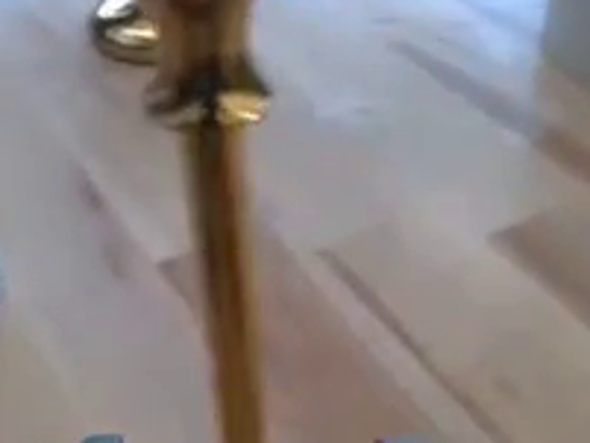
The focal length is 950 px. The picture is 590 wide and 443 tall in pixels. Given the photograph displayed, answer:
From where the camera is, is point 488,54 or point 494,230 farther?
point 488,54

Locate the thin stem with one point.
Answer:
(227, 368)

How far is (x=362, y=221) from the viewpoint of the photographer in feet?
1.02

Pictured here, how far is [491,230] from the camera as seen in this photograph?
307mm

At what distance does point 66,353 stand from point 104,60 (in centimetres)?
16.6

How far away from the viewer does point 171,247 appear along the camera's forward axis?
304 millimetres

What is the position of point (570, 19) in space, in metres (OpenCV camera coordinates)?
(0.097, -0.071, 0.365)

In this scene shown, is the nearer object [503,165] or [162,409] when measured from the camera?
[162,409]

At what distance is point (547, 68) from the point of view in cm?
37.8

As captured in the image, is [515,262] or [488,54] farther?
[488,54]

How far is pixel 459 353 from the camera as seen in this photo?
267mm

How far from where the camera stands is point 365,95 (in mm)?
369

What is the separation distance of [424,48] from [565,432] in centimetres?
19.0

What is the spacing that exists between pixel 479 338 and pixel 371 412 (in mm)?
41

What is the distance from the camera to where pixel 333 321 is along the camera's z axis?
277 millimetres

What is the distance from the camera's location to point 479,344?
0.27m

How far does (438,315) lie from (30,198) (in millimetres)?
144

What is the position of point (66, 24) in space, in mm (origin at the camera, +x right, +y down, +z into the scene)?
(-101, -86, 421)
